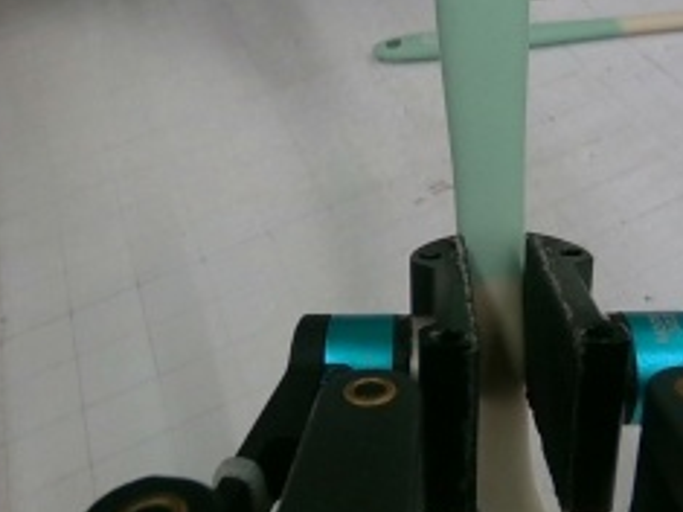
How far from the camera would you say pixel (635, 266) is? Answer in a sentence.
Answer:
That's 19.5 centimetres.
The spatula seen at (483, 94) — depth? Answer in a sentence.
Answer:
I'd say 9.0 centimetres.
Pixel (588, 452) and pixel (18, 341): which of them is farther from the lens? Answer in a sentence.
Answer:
I think pixel (18, 341).
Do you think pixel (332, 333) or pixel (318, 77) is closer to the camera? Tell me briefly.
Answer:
Looks like pixel (332, 333).
